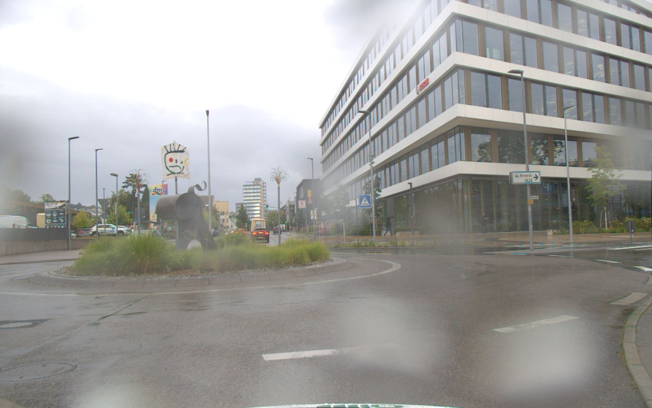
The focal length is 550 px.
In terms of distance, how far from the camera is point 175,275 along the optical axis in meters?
14.1

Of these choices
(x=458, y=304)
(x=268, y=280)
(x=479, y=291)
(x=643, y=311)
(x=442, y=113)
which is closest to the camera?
(x=643, y=311)

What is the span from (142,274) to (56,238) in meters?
30.1

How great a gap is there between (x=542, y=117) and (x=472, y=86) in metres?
9.07

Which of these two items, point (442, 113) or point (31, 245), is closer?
point (31, 245)

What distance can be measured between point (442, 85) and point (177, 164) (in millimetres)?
36585

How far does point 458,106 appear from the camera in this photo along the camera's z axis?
1797 inches

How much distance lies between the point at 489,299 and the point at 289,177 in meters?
9.58

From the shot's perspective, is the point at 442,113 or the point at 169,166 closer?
the point at 169,166

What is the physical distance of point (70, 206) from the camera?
41.9 m

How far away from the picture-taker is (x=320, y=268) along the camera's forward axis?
49.7ft

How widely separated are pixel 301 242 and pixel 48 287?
8.18m

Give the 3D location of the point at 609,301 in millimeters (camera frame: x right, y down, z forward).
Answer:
(4525, 1556, 8922)

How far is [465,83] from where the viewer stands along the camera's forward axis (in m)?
46.9

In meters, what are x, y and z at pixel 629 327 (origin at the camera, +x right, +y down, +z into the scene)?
(3.61, 1.46, 6.63)

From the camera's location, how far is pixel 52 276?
15016mm

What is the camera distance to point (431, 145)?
57.2m

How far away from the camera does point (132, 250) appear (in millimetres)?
14609

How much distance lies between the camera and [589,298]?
921 cm

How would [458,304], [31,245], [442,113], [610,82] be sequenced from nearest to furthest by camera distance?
[458,304] → [31,245] → [442,113] → [610,82]

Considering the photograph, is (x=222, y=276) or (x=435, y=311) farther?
(x=222, y=276)

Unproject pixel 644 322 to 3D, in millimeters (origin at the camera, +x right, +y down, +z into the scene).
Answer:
(3918, 1448, 6872)

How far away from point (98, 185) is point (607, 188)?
41.4 metres
